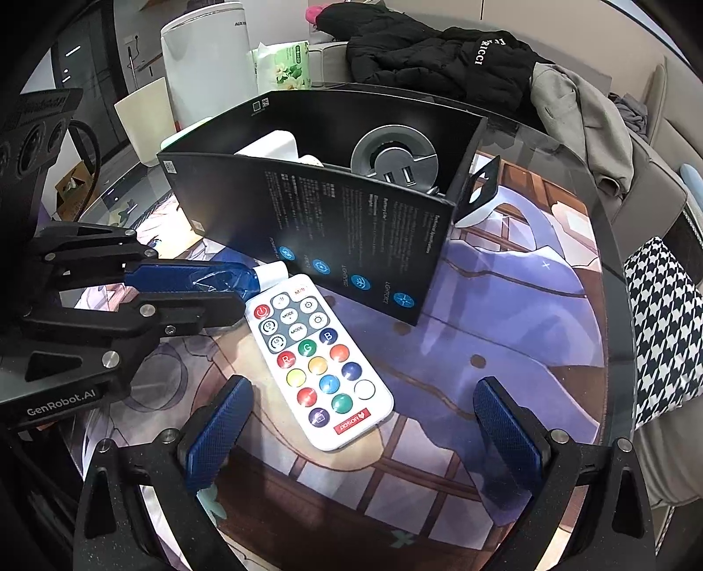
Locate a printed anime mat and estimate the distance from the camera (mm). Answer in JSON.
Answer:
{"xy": [505, 308], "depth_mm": 139}

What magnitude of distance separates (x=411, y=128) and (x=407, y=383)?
0.150 metres

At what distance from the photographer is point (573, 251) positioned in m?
0.168

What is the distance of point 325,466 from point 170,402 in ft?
0.288

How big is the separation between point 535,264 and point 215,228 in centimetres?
21.6

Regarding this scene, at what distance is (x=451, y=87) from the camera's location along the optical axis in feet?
1.830

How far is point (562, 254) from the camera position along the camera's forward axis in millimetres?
166

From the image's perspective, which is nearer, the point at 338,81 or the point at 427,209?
the point at 427,209

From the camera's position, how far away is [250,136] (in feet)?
0.575

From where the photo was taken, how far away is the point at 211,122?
13.5 cm

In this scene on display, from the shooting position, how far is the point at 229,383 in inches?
3.84

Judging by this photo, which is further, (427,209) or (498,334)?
(498,334)

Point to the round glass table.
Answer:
(615, 272)

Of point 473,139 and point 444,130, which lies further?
point 444,130

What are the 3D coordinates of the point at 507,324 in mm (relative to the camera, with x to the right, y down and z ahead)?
(79, 11, 134)

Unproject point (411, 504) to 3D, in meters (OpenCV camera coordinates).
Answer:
(0.019, 0.083, 0.088)

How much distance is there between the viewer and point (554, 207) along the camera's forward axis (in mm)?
199

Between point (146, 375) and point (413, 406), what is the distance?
14.7cm

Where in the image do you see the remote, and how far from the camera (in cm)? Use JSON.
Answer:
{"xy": [319, 360], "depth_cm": 11.7}

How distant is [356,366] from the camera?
11.5 cm
